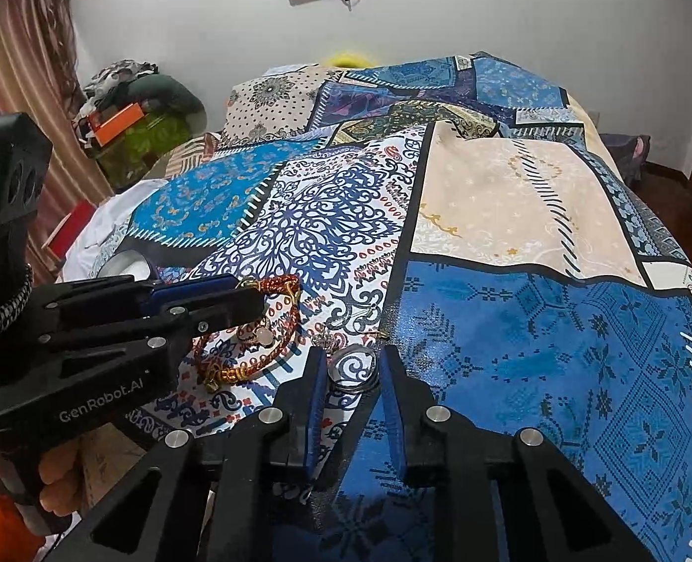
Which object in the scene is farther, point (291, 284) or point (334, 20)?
point (334, 20)

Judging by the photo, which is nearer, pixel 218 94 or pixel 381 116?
pixel 381 116

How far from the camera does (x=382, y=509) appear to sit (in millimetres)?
68

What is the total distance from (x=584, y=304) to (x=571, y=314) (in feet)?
0.042

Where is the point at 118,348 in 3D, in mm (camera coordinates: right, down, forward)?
(-76, 22, 80)

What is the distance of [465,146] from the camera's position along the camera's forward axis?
10.29 inches

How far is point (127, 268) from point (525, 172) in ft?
1.294

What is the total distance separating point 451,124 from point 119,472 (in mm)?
380

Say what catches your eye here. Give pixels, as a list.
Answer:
- silver ring (350, 386)

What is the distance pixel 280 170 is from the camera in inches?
12.35

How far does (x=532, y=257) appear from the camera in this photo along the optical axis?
0.147m

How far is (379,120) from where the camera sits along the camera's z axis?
0.407m

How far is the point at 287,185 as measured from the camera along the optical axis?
0.302 m

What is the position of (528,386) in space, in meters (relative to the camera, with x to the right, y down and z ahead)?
(0.068, 0.040, 0.096)

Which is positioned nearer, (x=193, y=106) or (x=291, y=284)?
(x=291, y=284)

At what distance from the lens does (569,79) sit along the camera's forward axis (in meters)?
0.914

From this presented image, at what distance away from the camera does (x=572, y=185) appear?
19.2cm

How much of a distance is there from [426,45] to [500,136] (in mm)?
1111
